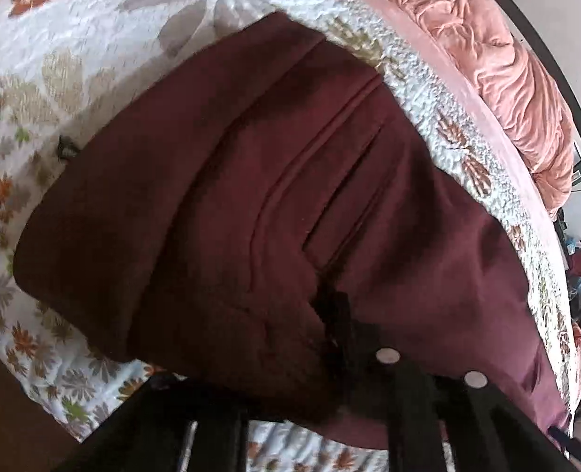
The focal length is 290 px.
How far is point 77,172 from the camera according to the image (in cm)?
8.0

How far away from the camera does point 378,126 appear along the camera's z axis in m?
0.156

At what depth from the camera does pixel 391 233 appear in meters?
0.151

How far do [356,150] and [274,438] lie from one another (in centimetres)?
14.4

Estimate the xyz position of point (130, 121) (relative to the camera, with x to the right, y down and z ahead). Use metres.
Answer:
(-0.064, -0.045, 0.095)

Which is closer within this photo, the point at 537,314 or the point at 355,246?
the point at 355,246

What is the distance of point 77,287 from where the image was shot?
0.239 feet

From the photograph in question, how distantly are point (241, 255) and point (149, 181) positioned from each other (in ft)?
0.139

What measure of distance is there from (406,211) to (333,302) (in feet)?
0.270

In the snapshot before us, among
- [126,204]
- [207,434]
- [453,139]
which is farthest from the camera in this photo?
[453,139]

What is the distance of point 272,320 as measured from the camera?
0.101 meters

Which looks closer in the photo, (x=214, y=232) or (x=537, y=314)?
(x=214, y=232)

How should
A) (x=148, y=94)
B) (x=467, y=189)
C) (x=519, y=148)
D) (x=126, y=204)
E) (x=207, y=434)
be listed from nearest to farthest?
(x=207, y=434), (x=126, y=204), (x=148, y=94), (x=467, y=189), (x=519, y=148)

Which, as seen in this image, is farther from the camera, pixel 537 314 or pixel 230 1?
pixel 537 314

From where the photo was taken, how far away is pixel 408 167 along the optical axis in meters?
0.171

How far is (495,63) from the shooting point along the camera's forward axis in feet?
2.637

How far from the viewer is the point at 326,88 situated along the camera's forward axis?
0.449 ft

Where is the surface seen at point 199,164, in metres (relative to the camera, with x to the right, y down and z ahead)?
(-0.034, -0.026, 0.102)

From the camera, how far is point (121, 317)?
0.077 m

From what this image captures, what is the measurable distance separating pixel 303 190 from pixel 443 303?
0.116 meters

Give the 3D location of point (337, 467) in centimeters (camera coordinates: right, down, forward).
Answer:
(1.9, 10.9, 10.3)

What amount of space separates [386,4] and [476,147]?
650 millimetres

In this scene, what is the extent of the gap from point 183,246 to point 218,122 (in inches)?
2.11
